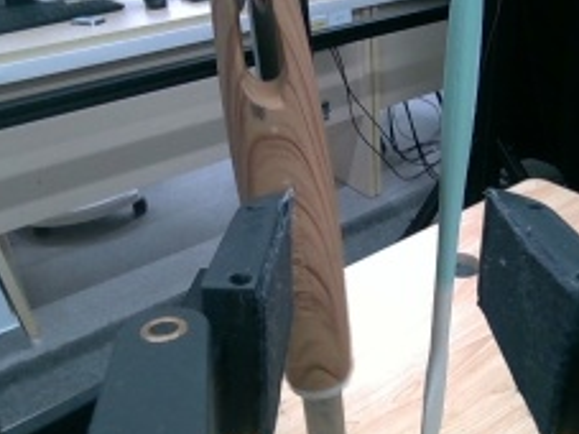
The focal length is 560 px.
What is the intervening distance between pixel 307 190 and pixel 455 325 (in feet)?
1.566

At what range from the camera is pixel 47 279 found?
5.700 feet

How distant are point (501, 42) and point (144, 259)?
4.067 feet

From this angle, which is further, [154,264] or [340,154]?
[340,154]

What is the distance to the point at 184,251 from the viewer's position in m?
1.781

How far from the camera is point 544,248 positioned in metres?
0.081

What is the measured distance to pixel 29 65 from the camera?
121.5 centimetres

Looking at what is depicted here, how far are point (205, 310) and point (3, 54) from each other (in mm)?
1337

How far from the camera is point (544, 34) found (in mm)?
1546

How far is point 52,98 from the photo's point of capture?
3.261 ft

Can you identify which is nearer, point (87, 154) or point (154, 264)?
point (87, 154)

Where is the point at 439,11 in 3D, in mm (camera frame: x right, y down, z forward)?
(394, -537, 1408)

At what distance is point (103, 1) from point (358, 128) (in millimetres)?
847

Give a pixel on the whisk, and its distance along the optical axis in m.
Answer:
[317,261], 0.143 m

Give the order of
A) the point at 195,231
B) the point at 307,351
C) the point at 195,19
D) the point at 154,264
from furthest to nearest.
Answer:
the point at 195,231 > the point at 154,264 > the point at 195,19 > the point at 307,351

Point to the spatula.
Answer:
(452, 154)

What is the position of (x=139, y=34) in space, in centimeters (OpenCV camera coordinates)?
(-35.3, -43.2, 132.6)

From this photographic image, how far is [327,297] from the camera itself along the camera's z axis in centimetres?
14.9

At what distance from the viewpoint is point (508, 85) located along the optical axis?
5.217ft
